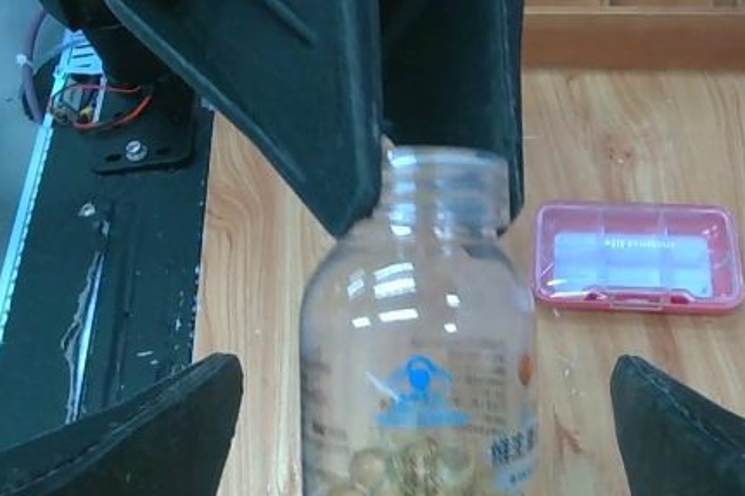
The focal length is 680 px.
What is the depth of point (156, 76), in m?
0.482
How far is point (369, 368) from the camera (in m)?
0.122
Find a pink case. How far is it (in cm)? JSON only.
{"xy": [636, 256], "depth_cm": 38.3}
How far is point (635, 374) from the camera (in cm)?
12.9
